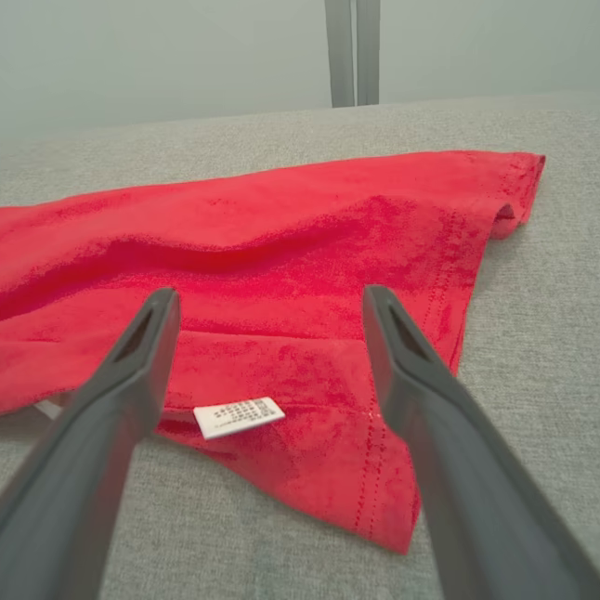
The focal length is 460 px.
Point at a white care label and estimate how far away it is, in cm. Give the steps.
Position in the image: (222, 420)
Endpoints: (199, 423), (282, 411)
Size in the image = sqrt((282 - 199)^2 + (423 - 411)^2) = 84 px
Physical size: about 2.8 cm
Distance = focal length * physical size / size in the image = 460 * 2.8 / 84 = 15.3 cm
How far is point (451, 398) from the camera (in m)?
0.076
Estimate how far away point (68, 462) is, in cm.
6.6
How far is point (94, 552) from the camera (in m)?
0.063
